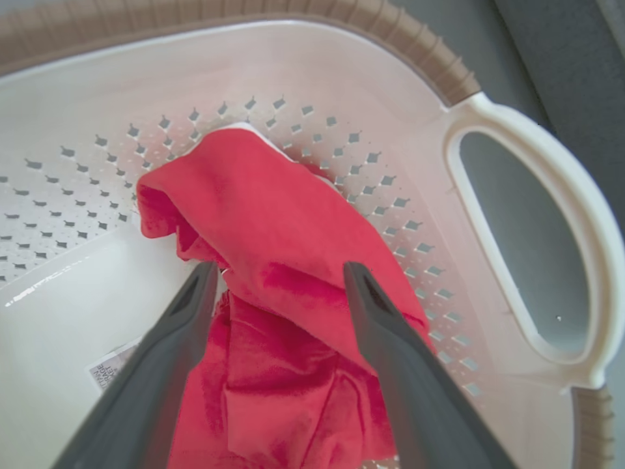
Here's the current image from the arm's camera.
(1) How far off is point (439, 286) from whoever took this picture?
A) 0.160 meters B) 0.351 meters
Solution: A
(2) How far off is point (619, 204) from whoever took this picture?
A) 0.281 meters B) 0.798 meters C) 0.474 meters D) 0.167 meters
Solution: A
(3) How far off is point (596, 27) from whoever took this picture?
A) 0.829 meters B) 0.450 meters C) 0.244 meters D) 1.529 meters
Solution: C
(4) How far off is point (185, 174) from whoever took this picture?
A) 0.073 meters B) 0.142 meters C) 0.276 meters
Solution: B
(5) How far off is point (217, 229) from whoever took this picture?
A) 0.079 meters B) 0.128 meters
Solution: B
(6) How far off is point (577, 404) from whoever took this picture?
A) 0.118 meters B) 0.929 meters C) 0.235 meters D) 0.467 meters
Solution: A
